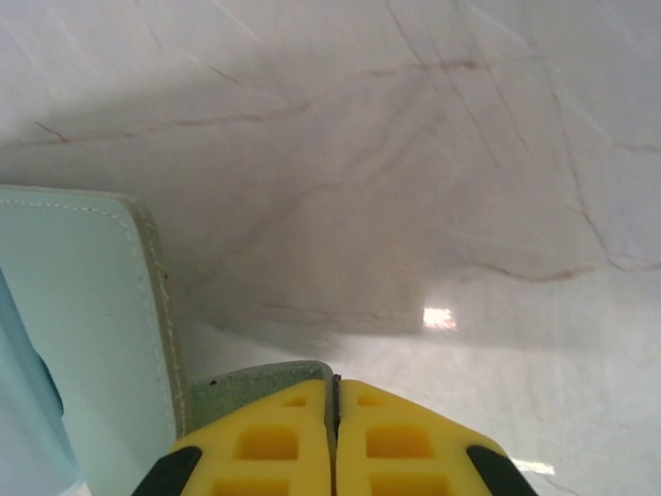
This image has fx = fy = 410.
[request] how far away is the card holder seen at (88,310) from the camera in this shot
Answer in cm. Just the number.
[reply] 9.2
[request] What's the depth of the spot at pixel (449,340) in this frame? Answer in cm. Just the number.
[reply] 10.7
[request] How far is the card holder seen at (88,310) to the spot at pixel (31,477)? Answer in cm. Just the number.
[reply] 7.9
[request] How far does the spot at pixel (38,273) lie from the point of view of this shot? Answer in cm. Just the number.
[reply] 9.4
